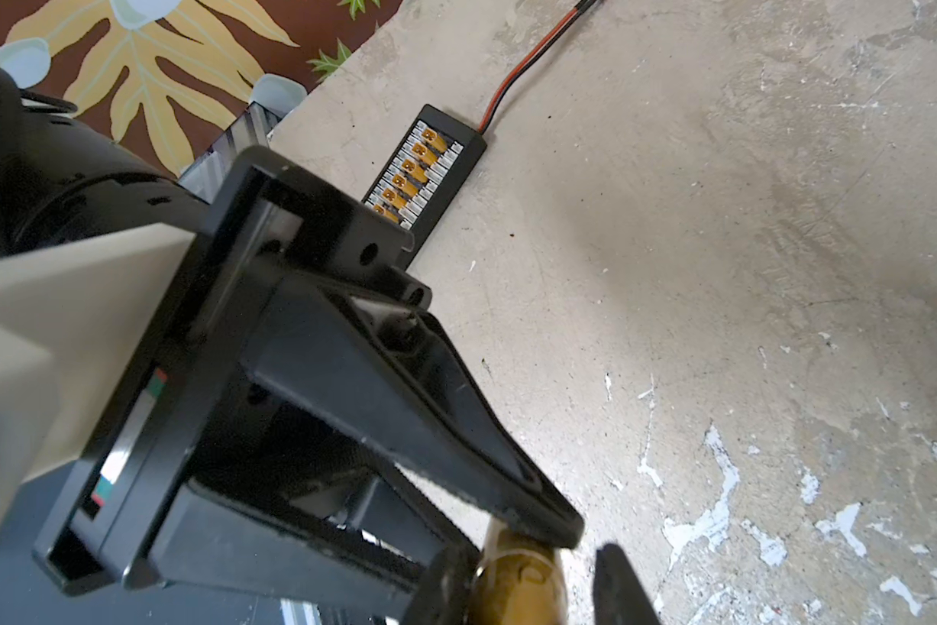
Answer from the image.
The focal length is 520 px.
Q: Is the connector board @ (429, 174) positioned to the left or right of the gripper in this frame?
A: left
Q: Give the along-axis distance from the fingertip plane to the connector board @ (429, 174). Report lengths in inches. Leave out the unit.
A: 13.3
